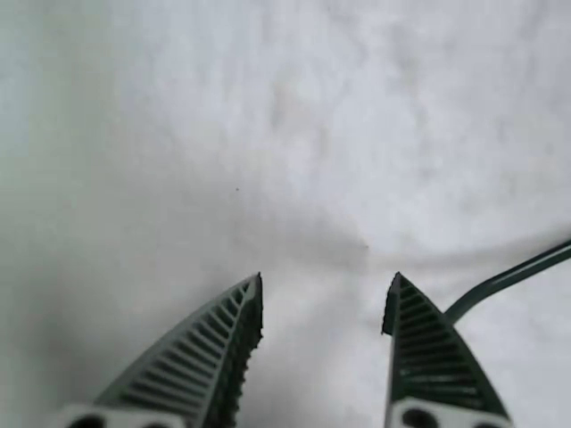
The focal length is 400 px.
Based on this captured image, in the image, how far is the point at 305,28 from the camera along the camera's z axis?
0.128 metres

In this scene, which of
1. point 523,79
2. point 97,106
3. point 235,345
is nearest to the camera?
point 235,345

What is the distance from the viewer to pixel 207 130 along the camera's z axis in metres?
0.138

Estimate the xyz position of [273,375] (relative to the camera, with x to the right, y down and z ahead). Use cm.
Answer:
(-0.5, 5.9, 14.9)

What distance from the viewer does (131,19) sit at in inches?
5.37

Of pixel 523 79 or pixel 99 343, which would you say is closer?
pixel 523 79

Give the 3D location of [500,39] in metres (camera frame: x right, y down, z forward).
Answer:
(0.064, -0.052, 0.120)

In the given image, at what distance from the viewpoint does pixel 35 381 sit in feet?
0.546

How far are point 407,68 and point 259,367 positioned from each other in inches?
4.53

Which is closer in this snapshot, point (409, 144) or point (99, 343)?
point (409, 144)

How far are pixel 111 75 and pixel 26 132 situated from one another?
40mm

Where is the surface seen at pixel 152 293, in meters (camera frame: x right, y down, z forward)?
(-0.050, 0.029, 0.151)

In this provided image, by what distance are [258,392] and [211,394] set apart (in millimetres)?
75

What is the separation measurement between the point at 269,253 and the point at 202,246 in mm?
25

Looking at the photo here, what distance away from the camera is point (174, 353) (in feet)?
0.302

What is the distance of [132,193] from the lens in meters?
0.146

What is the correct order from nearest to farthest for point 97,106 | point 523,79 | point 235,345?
point 235,345
point 523,79
point 97,106

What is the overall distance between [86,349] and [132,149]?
0.082 meters

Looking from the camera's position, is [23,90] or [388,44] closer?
[388,44]

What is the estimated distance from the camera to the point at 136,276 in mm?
151

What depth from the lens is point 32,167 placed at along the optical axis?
0.495ft

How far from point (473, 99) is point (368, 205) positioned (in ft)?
0.147

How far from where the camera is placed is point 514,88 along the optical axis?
0.122 metres
